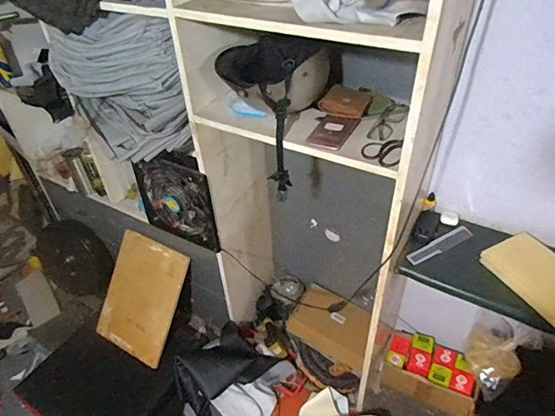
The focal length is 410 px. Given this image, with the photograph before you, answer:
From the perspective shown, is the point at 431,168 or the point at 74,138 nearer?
the point at 431,168

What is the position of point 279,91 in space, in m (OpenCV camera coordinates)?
(0.003, -0.239, 0.849)

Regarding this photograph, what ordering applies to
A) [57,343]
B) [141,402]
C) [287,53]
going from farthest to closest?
[57,343] > [141,402] > [287,53]

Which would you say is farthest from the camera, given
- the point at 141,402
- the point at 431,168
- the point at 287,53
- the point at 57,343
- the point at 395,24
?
the point at 57,343

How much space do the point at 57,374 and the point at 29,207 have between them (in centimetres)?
73.3

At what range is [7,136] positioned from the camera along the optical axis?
1.500 meters

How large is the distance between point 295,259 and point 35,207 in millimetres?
1143

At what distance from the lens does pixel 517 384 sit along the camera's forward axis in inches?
42.50

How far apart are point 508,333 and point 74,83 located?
128.1 centimetres

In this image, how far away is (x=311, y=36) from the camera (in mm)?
694

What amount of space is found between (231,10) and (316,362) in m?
1.087

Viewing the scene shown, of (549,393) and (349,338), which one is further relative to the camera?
(349,338)

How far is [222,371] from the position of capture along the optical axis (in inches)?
54.16

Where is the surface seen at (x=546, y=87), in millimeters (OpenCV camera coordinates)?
(532, -238, 845)

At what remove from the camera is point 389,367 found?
55.38 inches

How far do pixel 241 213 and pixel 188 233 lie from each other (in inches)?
6.96

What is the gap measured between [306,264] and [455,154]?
688mm

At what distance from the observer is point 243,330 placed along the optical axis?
1504 millimetres

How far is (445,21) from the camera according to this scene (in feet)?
2.671

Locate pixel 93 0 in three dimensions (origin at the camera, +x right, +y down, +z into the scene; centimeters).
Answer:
(-41.2, -46.4, 91.1)

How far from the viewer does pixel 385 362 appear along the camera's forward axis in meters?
1.412

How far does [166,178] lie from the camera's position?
118.9 cm

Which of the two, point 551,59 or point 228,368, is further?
point 228,368
